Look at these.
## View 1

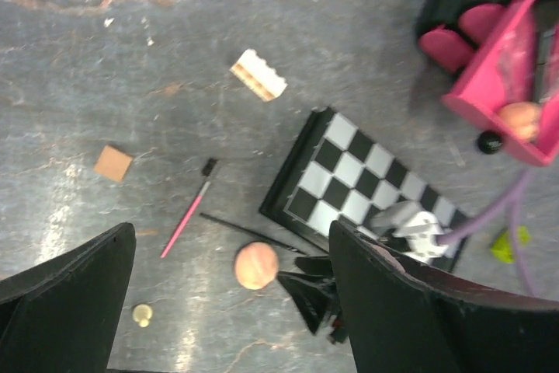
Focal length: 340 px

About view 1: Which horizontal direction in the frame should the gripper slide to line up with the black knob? right
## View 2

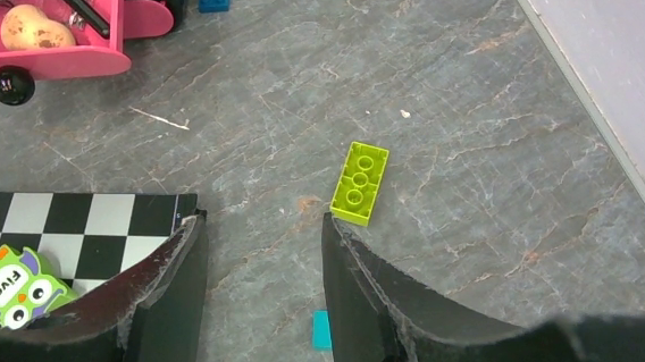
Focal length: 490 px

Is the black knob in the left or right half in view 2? left
